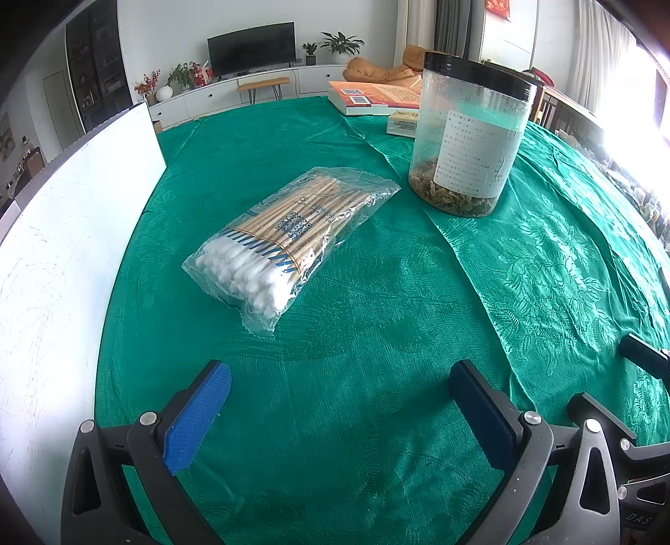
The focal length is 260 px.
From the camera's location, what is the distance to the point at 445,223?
173 mm

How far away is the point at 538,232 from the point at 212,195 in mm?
291

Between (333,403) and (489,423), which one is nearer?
(489,423)

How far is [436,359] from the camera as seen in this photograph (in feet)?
0.377

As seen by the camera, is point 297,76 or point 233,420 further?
point 297,76

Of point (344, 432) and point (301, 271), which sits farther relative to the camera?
point (301, 271)

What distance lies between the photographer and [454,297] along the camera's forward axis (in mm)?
135

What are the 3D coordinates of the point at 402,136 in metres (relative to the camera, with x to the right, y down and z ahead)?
(0.079, -0.186, 0.271)

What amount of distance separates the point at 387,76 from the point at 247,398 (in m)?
2.088

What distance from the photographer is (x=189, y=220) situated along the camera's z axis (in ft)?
0.589

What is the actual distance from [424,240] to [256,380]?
0.430 feet

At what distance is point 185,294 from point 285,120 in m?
0.306

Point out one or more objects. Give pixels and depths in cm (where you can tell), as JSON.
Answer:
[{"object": "white board", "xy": [63, 251]}, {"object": "green patterned tablecloth", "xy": [377, 335], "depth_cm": 12.3}, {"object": "tall plastic jar", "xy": [468, 138], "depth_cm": 13.0}, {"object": "television", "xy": [251, 45]}]

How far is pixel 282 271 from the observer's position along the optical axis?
12.0 cm

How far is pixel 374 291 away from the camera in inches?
5.45

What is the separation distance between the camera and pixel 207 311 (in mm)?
131

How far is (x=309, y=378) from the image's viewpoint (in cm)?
11.1

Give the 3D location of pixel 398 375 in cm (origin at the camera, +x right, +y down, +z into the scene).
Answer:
(2.7, 3.9, 11.1)
